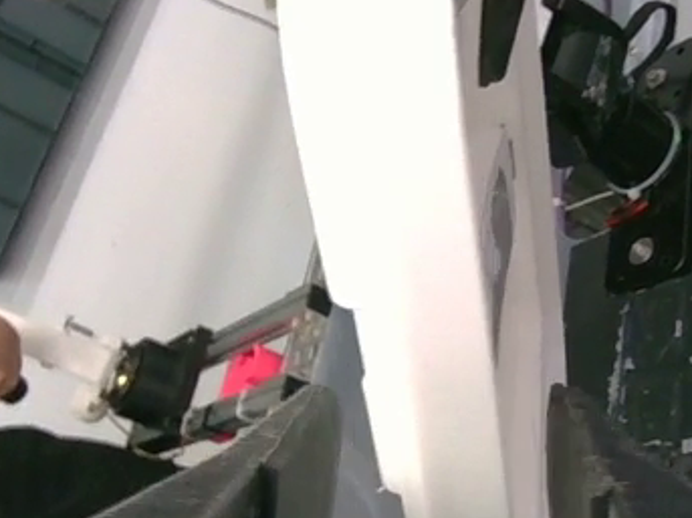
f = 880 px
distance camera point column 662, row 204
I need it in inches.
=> Approximately 22.7 inches.
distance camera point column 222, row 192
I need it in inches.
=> Approximately 104.1 inches.
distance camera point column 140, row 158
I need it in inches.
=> Approximately 100.4 inches.
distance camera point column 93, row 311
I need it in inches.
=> Approximately 94.6 inches.
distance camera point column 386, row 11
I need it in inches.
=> Approximately 3.4 inches.
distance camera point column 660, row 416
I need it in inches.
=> Approximately 19.8 inches.
